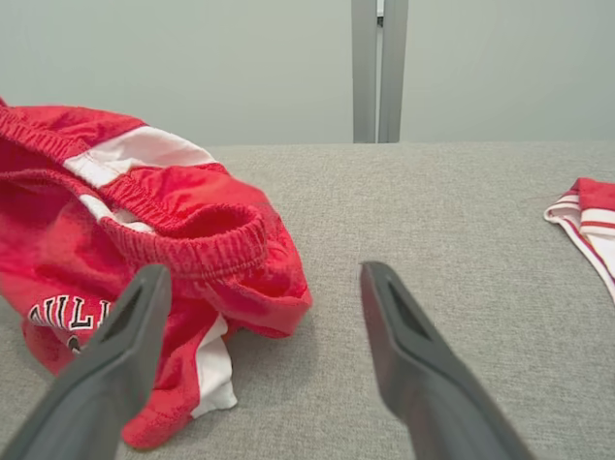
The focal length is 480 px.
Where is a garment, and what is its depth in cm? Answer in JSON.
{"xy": [81, 196], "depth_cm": 23.0}
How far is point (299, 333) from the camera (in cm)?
26.3
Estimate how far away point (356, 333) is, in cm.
25.8
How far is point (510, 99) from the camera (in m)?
0.700
